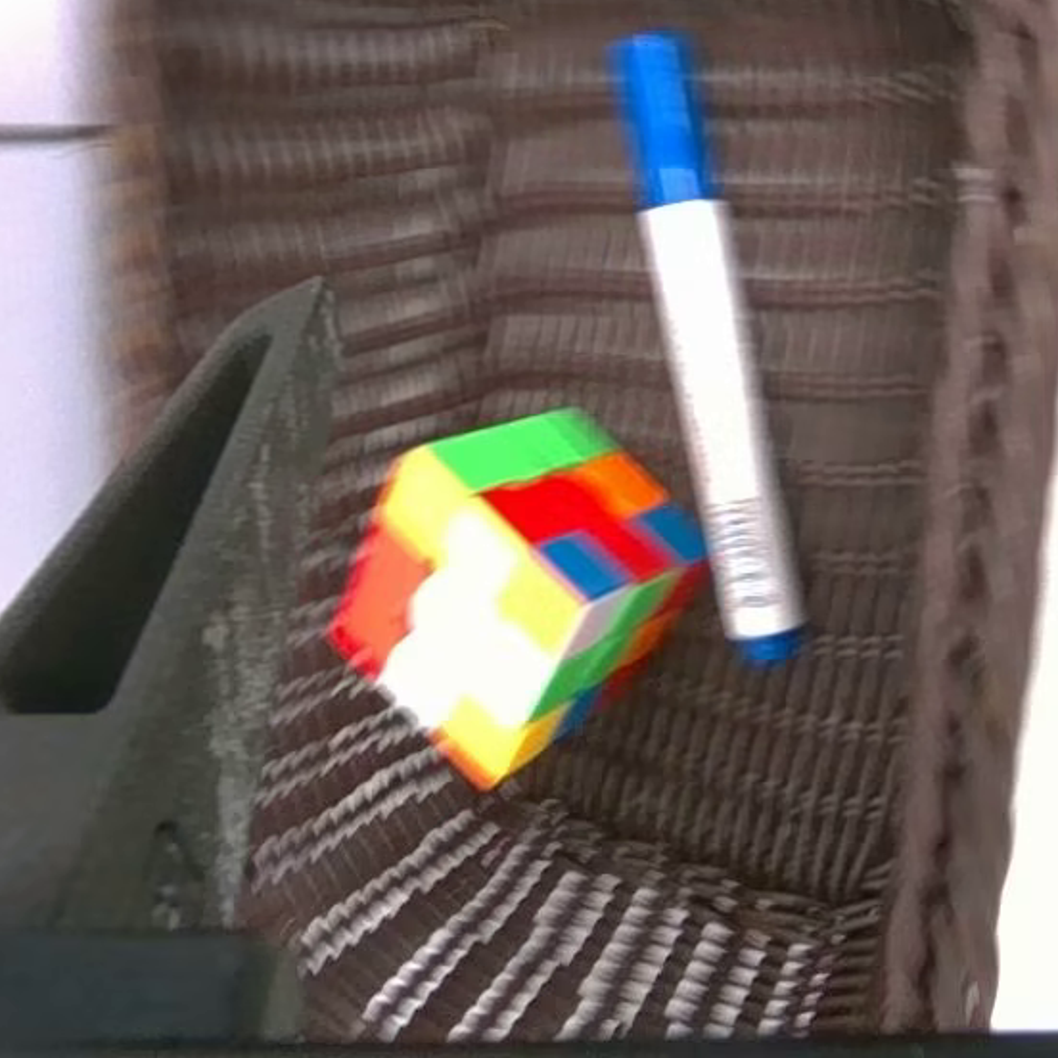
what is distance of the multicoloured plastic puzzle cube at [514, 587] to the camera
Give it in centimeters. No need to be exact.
About 26 centimeters from the camera.
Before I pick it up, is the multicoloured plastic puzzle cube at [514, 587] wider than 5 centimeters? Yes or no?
Yes
